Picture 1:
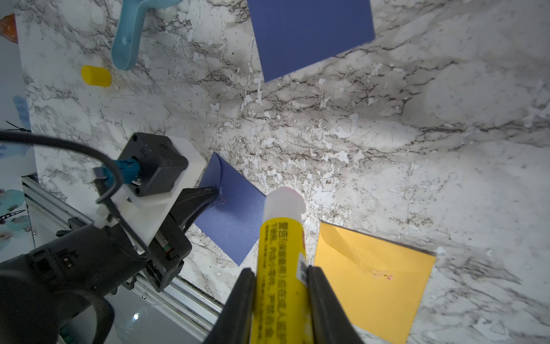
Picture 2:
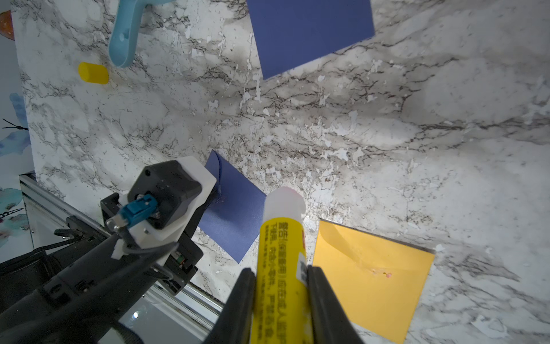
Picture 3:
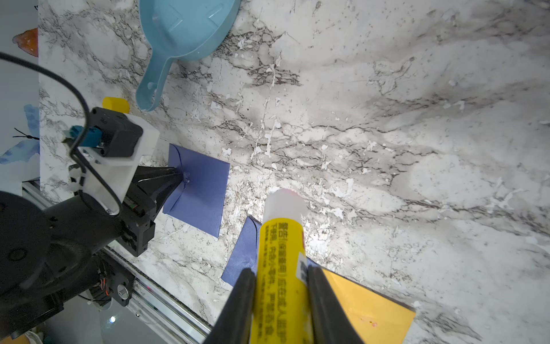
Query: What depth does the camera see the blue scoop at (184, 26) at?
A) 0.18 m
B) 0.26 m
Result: B) 0.26 m
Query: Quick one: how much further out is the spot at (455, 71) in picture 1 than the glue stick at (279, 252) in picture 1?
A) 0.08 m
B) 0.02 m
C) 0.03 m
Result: A) 0.08 m
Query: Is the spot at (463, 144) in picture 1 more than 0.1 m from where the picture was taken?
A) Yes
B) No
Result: A) Yes
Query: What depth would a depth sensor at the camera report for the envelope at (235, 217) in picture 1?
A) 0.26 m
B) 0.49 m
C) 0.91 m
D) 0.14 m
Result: A) 0.26 m
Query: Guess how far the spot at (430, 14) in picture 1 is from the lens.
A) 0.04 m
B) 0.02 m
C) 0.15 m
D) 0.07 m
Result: C) 0.15 m
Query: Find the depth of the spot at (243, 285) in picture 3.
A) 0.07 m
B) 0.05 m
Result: A) 0.07 m
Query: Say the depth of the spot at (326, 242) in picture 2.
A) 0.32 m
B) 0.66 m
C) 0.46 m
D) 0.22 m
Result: D) 0.22 m
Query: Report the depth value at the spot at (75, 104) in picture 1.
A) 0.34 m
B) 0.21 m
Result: A) 0.34 m
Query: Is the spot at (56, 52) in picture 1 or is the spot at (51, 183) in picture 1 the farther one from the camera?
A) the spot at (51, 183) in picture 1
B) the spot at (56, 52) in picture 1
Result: A) the spot at (51, 183) in picture 1
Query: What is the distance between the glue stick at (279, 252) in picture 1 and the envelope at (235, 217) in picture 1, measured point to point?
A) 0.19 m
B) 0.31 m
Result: A) 0.19 m
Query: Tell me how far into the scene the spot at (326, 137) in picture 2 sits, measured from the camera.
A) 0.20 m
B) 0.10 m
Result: A) 0.20 m
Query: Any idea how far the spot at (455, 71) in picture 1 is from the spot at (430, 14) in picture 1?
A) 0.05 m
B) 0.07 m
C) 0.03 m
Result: A) 0.05 m
